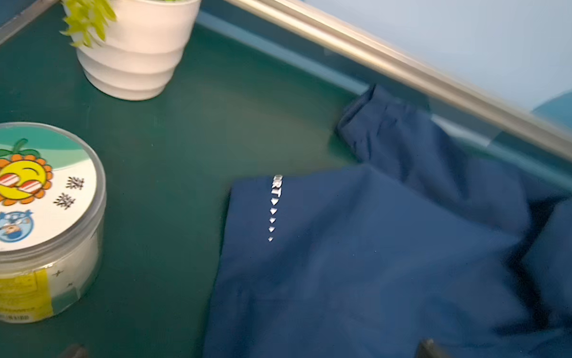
### Estimate the camera's range to the spot at x=48, y=200. No need to be exact. Write numbers in words.
one hundred fifty-four millimetres

### What is the distance between the camera and the spot at x=72, y=180? No need to be exact. Write numbers in words.
one hundred sixty-five millimetres

### How far is the spot at x=131, y=294 from where the picture was taken? No need to be exact. Write numbers in words.
two hundred twenty-five millimetres

### Next, the distance between the spot at x=211, y=165 and the spot at x=249, y=174. No need to be exact. Write numbers in words.
forty-one millimetres

### Looking at this photo, what's the depth of the spot at x=539, y=341? No need to be exact. Write numbers in words.
three hundred twenty-seven millimetres

### depth of the spot at x=172, y=56
No need to be exact. Write numbers in words.
two hundred ninety-nine millimetres

